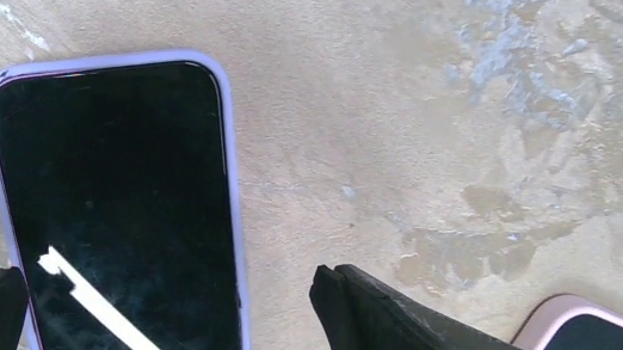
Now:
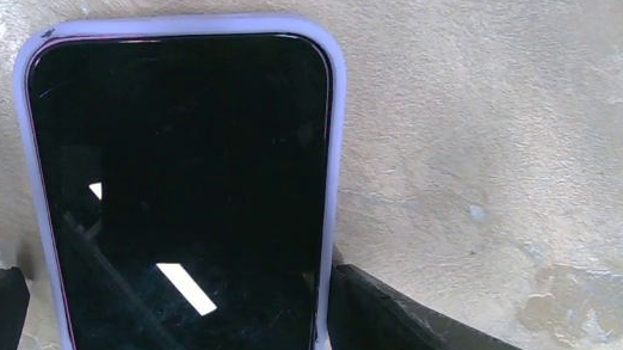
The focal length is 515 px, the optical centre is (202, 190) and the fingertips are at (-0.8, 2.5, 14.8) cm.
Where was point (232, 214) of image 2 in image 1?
[159, 207]
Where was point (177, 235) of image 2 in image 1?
[116, 229]
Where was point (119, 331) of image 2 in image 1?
[76, 318]
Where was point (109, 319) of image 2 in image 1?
[66, 308]
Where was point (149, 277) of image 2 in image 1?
[97, 266]
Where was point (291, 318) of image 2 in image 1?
[217, 290]
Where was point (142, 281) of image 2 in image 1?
[91, 270]
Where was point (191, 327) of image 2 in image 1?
[137, 307]
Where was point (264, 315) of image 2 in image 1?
[194, 289]
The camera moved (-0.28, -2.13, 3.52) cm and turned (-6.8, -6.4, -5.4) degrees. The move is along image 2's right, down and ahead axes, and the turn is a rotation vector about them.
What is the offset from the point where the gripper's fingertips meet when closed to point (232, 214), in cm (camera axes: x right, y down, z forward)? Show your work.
In image 1: (159, 207)
Lens distortion: small
With the camera's turn undone = (159, 207) rotated by (6.8, 6.4, 5.4) degrees = (218, 144)
Shift in y = 144 - 214 = -70 px
Pixels from centre = 144 - 190 = -46 px
Depth = (focal length · move down - pixels from centre · move ahead) / shift = (515 · (-2.13) - (-46) · 3.52) / (-70) = (-1096.95 - (-161.92)) / (-70) = -935.03 / (-70) = 13.4 cm
Right of the camera = (x - centre x) · depth / focal length = (232 - 202) · 13.4 / 515 = 0.8 cm
Down from the camera = (y - centre y) · depth / focal length = (214 - 190) · 13.4 / 515 = 0.6 cm
Offset = (right, down, depth) - fingertips = (0.8, 0.6, 13.4) - (-0.8, 2.5, 14.8) = (1.6, -1.9, -1.4) cm
Between the fingers? no
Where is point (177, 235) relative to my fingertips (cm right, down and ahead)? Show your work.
In image 1: (116, 229)
Lens distortion: small
With the camera's turn undone = (116, 229) rotated by (6.8, 6.4, 5.4) degrees = (174, 162)
Shift in y = 162 - 235 = -73 px
Pixels from centre = 162 - 190 = -28 px
Depth = (focal length · move down - pixels from centre · move ahead) / shift = (515 · (-2.13) - (-28) · 3.52) / (-73) = (-1096.95 - (-98.56)) / (-73) = -998.39 / (-73) = 13.7 cm
Right of the camera = (x - centre x) · depth / focal length = (177 - 202) · 13.7 / 515 = -0.7 cm
Down from the camera = (y - centre y) · depth / focal length = (235 - 190) · 13.7 / 515 = 1.2 cm
Offset = (right, down, depth) - fingertips = (-0.7, 1.2, 13.7) - (-0.8, 2.5, 14.8) = (0.1, -1.3, -1.1) cm
Between the fingers? maybe
